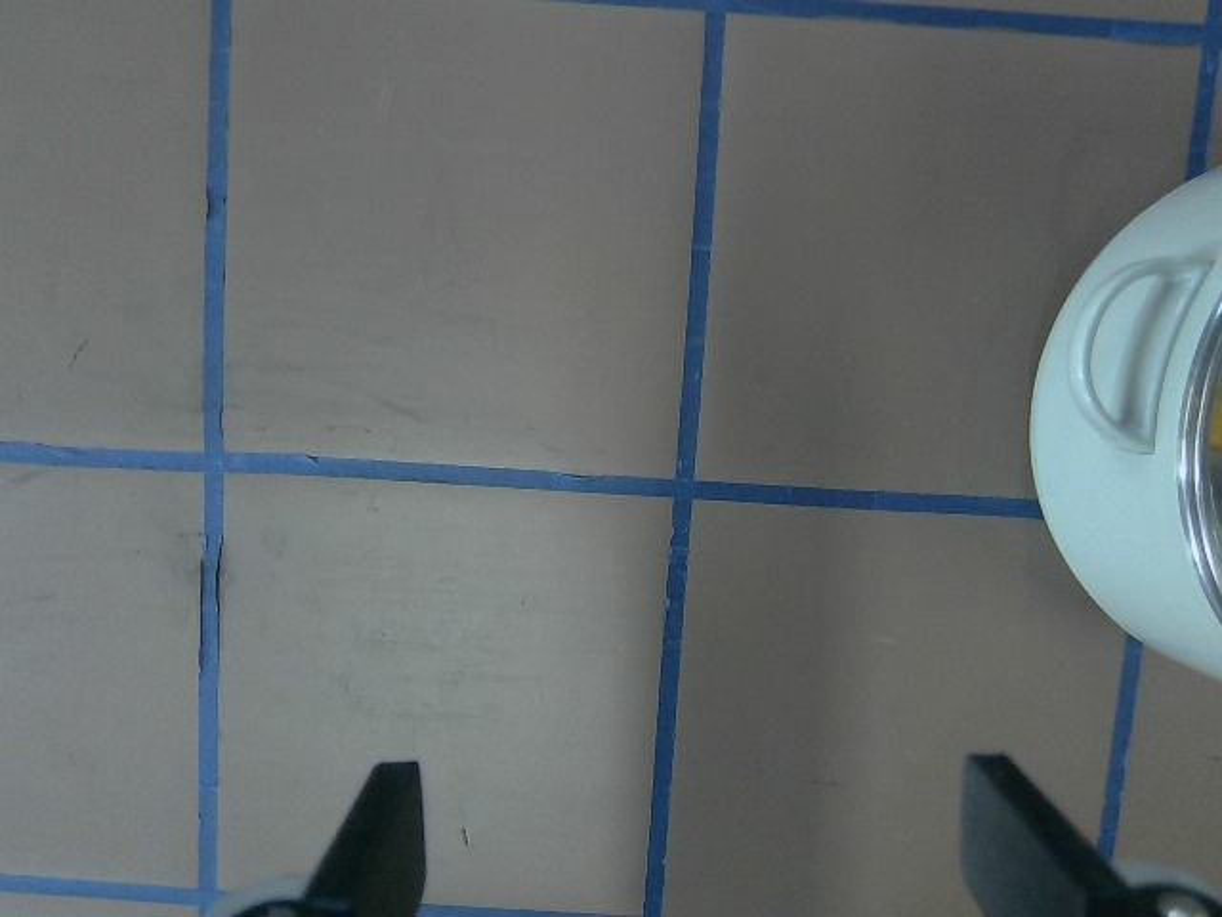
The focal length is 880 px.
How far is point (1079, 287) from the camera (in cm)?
41.1
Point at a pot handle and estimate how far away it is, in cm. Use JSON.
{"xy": [1180, 276], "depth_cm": 33.5}
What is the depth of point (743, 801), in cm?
47.0
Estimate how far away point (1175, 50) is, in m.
0.429
